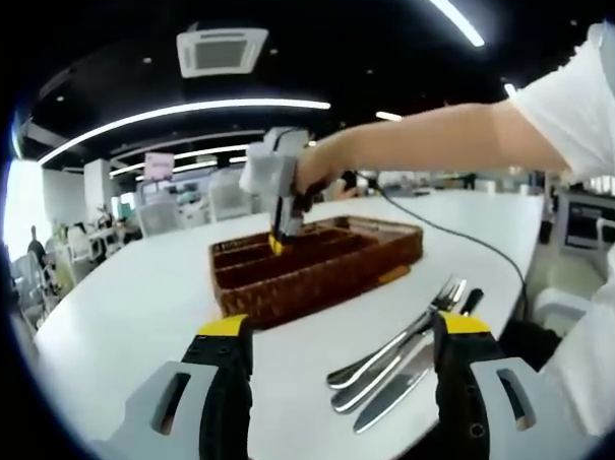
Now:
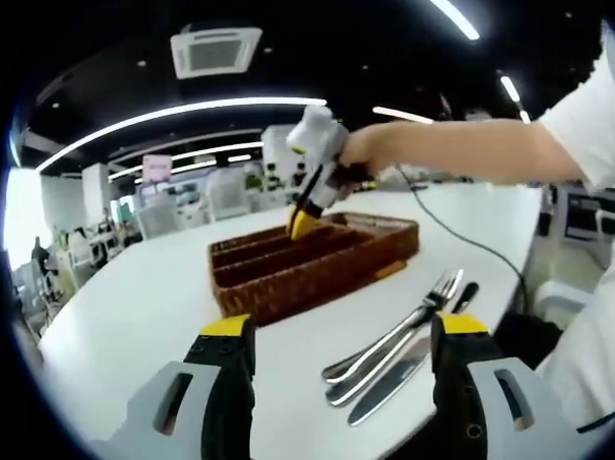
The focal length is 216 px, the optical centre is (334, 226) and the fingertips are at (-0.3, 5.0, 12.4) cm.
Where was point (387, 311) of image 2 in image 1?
[392, 316]
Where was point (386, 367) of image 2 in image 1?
[392, 373]
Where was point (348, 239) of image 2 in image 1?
[352, 243]
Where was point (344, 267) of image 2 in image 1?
[350, 271]
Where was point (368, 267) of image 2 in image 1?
[373, 272]
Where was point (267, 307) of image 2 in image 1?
[270, 310]
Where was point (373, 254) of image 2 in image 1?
[377, 259]
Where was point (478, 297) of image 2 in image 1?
[482, 303]
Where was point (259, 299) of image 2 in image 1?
[262, 301]
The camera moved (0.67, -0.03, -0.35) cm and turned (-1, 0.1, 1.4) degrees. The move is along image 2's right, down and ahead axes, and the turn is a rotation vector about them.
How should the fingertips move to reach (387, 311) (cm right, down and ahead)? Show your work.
In image 1: (392, 316)
Lens distortion: small
Without the rotation = (392, 316) rotated by (1, -0.1, -1.4) degrees = (393, 310)
Parallax in x = 393 - 387 = 6 px, too small to triangulate
Depth by eye ~ 22.2 cm
Right of the camera ~ 5.9 cm
Down from the camera ~ 9.4 cm
From the fingertips = (right, down, depth) - fingertips = (5.9, 9.4, 22.2) - (-0.3, 5.0, 12.4) = (6.2, 4.4, 9.8) cm
Would closing now pinch that exact spot? no
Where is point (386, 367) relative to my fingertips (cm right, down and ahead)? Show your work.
In image 1: (392, 373)
Lens distortion: too large to triangulate
Depth by eye ~ 14.5 cm
Right of the camera ~ 4.3 cm
Down from the camera ~ 11.5 cm
From the fingertips = (right, down, depth) - fingertips = (4.3, 11.5, 14.5) - (-0.3, 5.0, 12.4) = (4.6, 6.5, 2.1) cm
Would closing now pinch that exact spot? no
